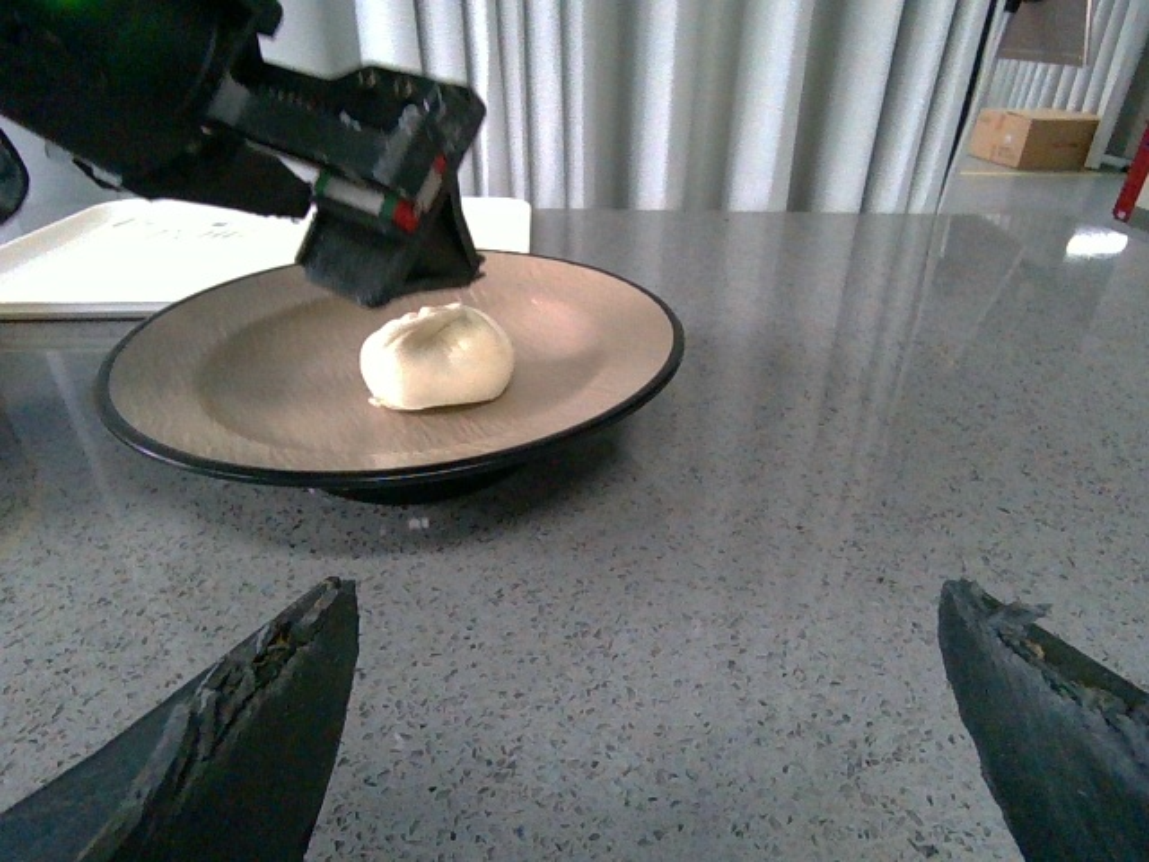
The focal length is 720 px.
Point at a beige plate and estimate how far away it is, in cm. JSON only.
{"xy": [237, 385], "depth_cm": 28.6}
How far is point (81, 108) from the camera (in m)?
0.18
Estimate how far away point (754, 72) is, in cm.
64.9
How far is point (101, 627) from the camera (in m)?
0.21
